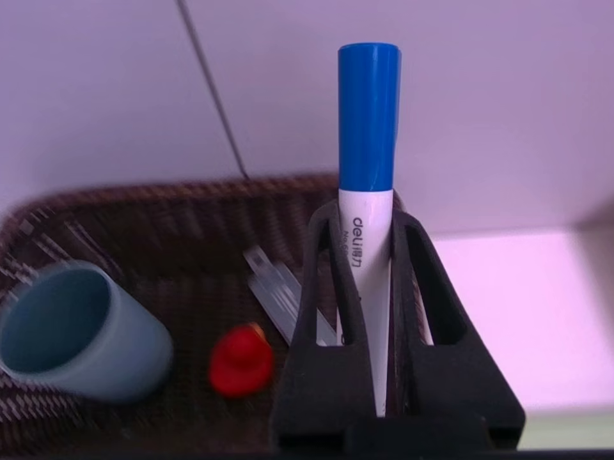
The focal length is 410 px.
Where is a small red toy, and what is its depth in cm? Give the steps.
Pixel: (241, 366)
Edges: (209, 378), (270, 347)
Size in the image = √((270 - 209)² + (378 - 347)²) = 68 px
True size ≈ 5.1 cm
Depth = focal length × true size / size in the image = 410 × 5.1 / 68 = 30.8 cm
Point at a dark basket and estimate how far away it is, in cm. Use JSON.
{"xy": [167, 235], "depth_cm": 34.2}
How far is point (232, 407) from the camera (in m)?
0.320
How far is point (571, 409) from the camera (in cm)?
31.0
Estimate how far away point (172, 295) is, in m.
0.373
